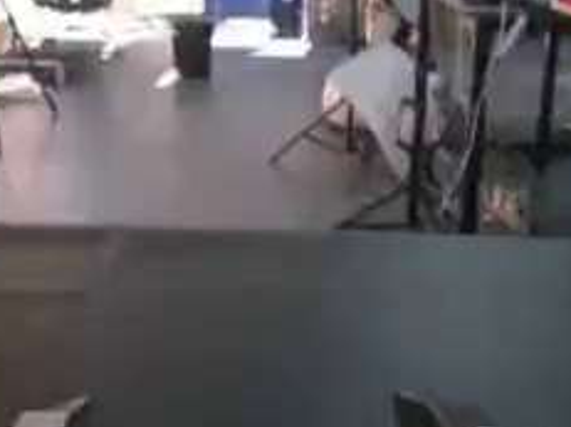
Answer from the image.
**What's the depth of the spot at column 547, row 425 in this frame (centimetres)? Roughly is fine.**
39 centimetres.

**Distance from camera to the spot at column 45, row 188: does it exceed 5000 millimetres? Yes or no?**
No

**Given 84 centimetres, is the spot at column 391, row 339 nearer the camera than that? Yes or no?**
Yes

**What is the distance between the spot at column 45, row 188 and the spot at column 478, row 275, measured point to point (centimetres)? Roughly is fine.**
About 283 centimetres apart.

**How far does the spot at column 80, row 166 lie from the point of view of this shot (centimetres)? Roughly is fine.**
That's 341 centimetres.

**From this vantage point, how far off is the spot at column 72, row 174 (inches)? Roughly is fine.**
Close to 131 inches.

